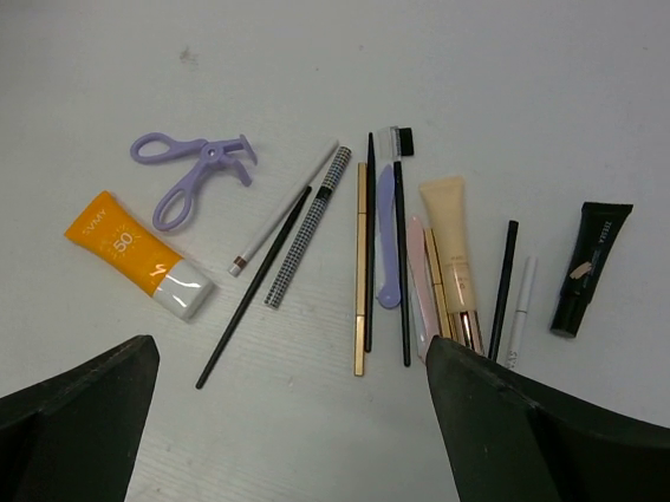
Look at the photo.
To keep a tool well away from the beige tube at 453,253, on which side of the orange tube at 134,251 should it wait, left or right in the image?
left
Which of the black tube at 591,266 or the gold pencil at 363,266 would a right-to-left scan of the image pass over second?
the gold pencil
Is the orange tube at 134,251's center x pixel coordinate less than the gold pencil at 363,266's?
yes
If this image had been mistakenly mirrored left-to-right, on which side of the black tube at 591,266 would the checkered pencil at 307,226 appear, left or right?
right
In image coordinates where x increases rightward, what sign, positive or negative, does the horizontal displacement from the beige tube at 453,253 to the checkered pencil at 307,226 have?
negative
